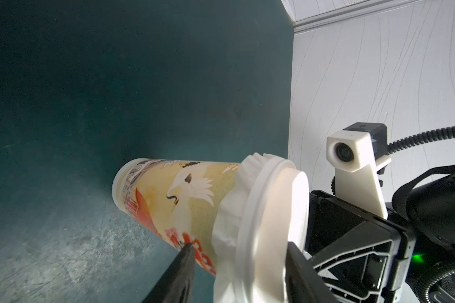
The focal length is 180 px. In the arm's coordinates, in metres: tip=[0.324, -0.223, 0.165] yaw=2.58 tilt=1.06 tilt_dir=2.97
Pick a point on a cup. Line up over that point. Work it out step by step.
Cup: pixel (171, 193)
Where the gripper would land: (159, 222)
Error right in the picture ≈ 0.002 m
Error up in the picture ≈ 0.023 m
Picture right, in the arm's axes = (cos(yaw), sin(yaw)) = (cos(2.58), sin(2.58)) = (-0.846, 0.533)
Picture up, in the arm's axes = (-sin(yaw), cos(yaw)) = (-0.533, -0.846)
Move = error right · picture right + error up · picture up = 0.002 · (-0.846, 0.533) + 0.023 · (-0.533, -0.846) = (-0.014, -0.018) m
New position = tip + move = (0.324, -0.223) + (-0.014, -0.018) = (0.310, -0.241) m
Distance to move = √((-0.014)² + (-0.018)²) = 0.023 m
Lined up already (within 0.02 m)? 0.023 ≥ 0.02, so no
